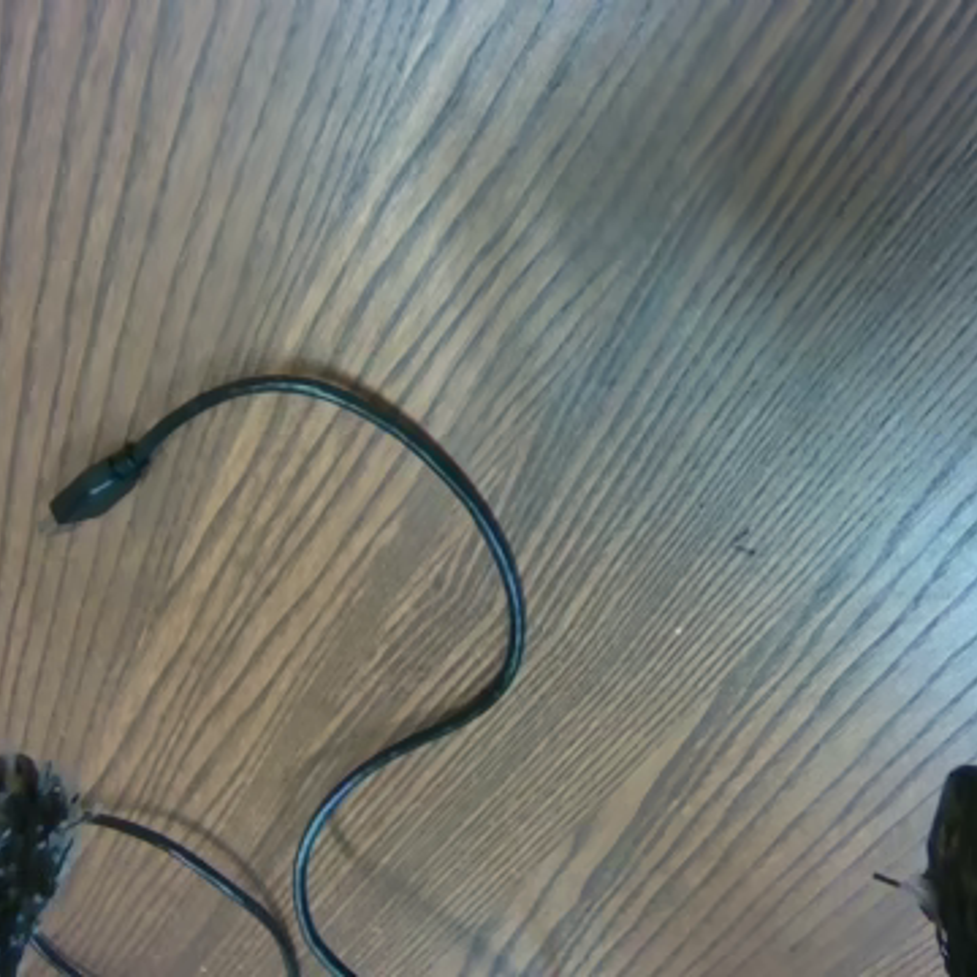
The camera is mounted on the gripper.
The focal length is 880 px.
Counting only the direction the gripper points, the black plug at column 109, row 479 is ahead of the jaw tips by 18.0 cm.
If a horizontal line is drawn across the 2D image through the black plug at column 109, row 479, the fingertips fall below it.
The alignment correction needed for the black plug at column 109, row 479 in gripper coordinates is 12.7 cm to the left and 4.2 cm down.
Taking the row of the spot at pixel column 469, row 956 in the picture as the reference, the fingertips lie above it.
